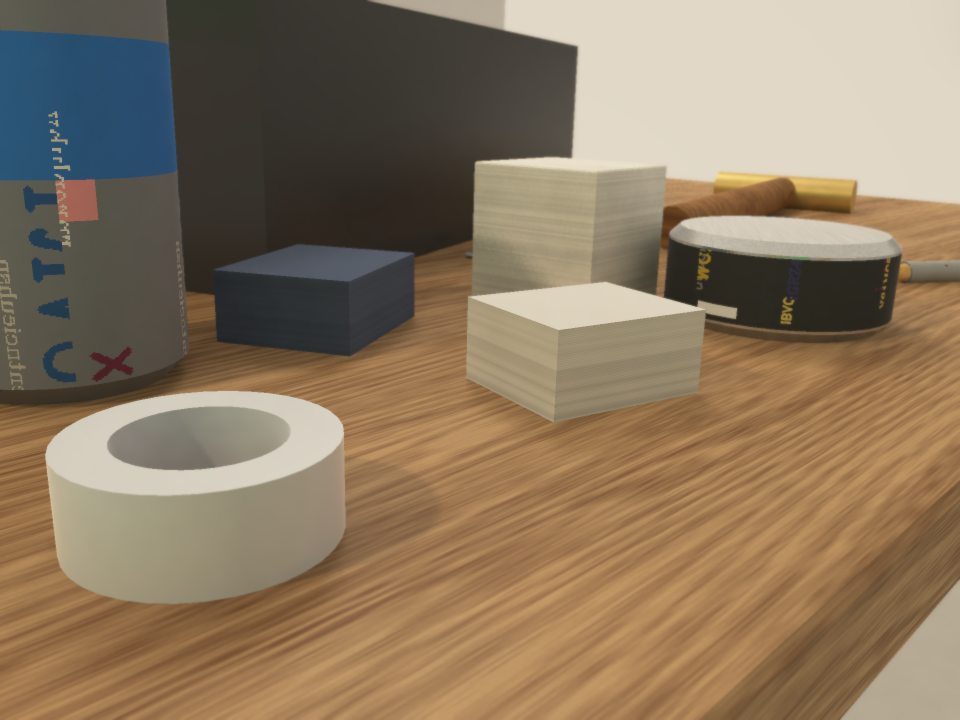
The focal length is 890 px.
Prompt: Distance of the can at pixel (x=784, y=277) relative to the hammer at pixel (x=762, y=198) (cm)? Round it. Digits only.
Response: 35

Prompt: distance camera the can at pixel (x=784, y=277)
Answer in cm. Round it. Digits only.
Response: 30

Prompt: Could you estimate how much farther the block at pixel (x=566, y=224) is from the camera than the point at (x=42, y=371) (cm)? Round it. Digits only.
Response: 11

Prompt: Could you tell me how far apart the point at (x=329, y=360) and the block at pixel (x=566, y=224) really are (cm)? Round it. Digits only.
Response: 11

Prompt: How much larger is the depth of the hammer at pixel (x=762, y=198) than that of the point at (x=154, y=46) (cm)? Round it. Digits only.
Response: 40

